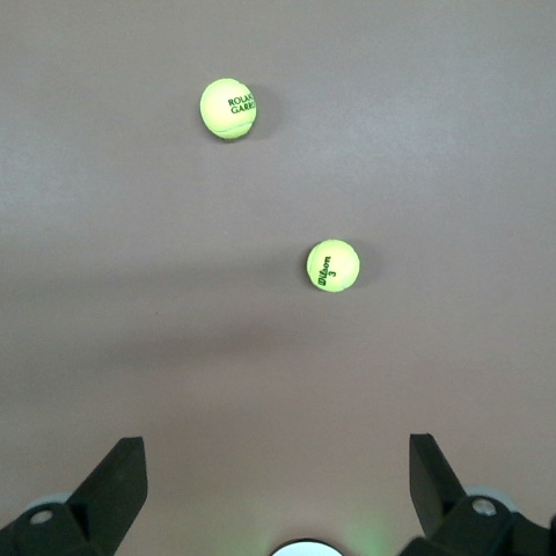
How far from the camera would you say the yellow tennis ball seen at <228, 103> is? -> 52.7 cm.
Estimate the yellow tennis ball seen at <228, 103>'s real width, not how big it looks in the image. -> 6.6 cm.
